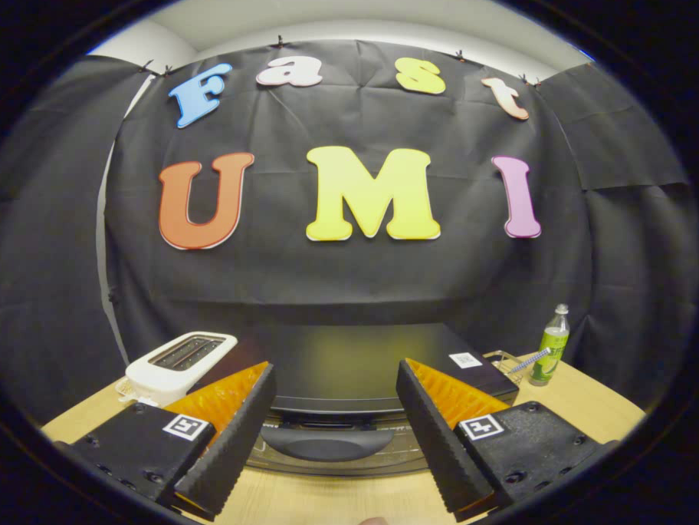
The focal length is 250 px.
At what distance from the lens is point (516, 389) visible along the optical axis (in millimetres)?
165

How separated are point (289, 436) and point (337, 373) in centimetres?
9.1

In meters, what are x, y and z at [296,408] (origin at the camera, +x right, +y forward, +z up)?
(-0.041, 0.165, -0.133)

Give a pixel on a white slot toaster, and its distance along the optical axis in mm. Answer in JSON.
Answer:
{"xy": [179, 364], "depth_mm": 260}

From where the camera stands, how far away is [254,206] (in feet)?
1.939

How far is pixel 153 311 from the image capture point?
55.9cm

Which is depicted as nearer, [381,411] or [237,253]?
[381,411]

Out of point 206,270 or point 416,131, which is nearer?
point 206,270

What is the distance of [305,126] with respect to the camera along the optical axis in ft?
2.037

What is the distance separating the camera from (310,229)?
59.8cm

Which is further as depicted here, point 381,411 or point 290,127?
point 290,127

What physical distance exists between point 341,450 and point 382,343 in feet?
0.571

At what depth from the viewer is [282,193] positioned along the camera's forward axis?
1.975ft

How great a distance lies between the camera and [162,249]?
0.563m

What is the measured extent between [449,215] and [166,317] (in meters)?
0.849

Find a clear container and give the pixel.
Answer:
(507,364)

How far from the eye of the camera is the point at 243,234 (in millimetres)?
582

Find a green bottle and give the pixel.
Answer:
(556, 345)

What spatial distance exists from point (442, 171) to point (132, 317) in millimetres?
1083

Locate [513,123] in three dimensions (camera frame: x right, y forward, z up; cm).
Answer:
(63.1, 65.6, 61.9)

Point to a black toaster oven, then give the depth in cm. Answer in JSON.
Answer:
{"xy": [348, 365], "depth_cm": 24.3}
